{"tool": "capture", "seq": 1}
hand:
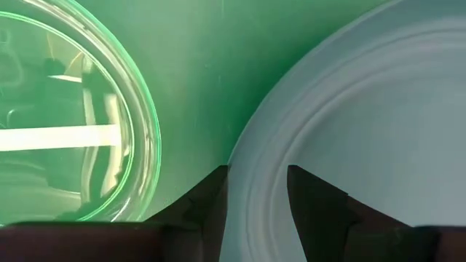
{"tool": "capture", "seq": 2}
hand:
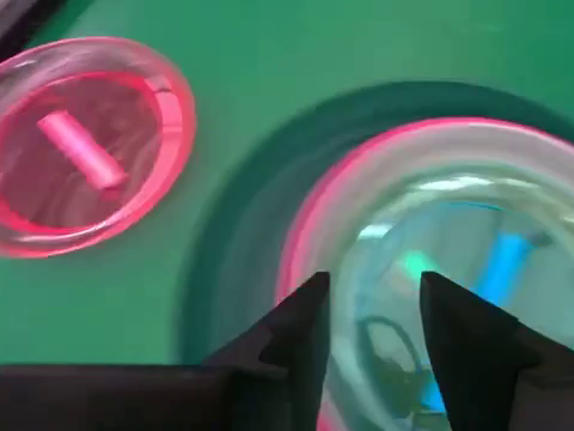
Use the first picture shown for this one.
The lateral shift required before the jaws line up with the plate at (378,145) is 7.6 centimetres right.
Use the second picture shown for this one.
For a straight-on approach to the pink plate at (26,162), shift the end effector 22.0 centimetres left and 0.4 centimetres up.
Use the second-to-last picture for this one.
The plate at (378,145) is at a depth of 14.1 centimetres.
